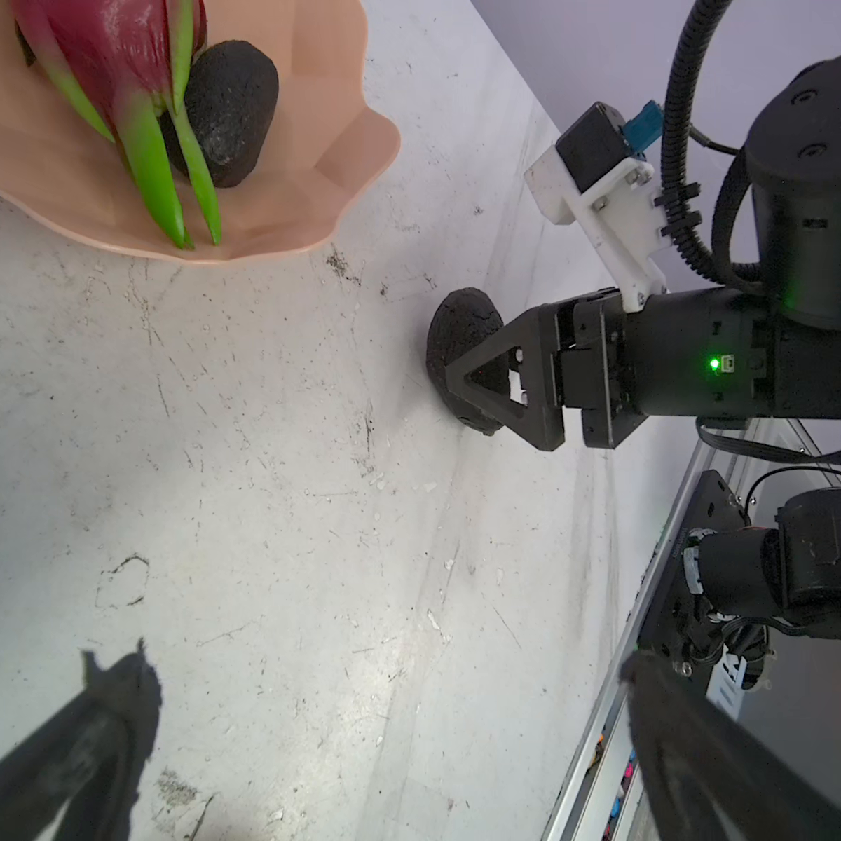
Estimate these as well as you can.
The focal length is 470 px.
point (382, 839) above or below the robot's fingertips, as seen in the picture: Below.
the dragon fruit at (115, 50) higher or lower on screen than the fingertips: Higher.
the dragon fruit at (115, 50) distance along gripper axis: 18.9 centimetres.
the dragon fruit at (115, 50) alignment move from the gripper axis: 12.4 centimetres left, then 12.8 centimetres up.
